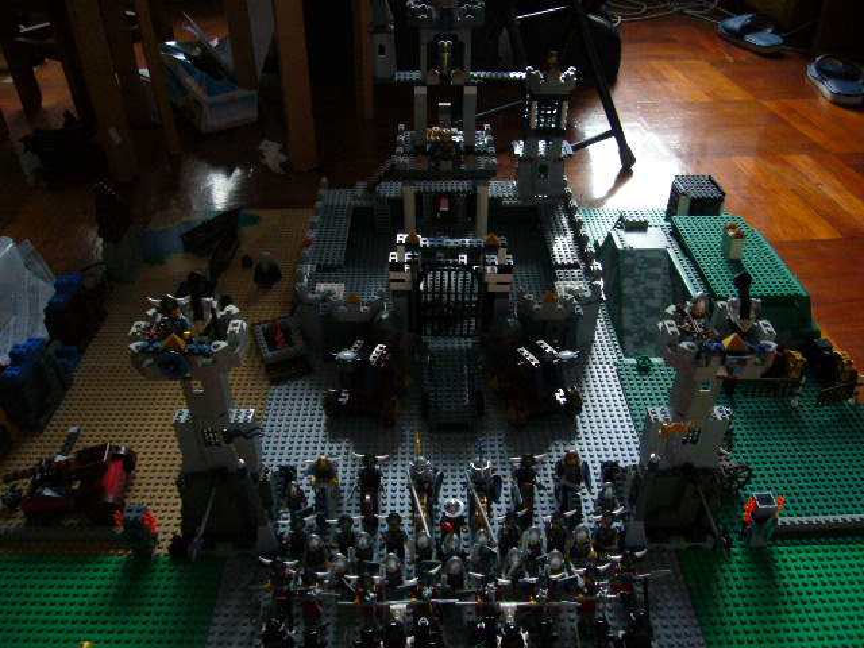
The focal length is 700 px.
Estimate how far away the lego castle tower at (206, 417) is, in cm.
56.5
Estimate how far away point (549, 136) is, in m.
0.90
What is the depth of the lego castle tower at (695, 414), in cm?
56.3
